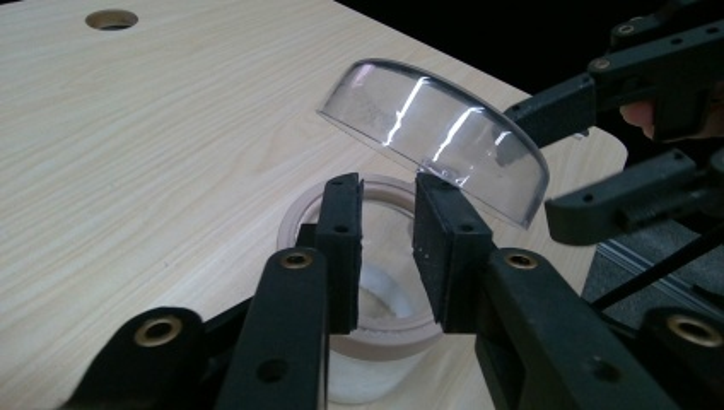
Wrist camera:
Which is closer to the camera if you compare pixel (36,310) and pixel (395,103)? Reply in plain English.
Answer: pixel (395,103)
Which is closer to the camera if you compare pixel (625,262) and pixel (578,205)? Reply in plain English.
Answer: pixel (578,205)
Which is closer to the camera if you compare pixel (69,140) and pixel (485,193)? Reply in plain English.
Answer: pixel (485,193)
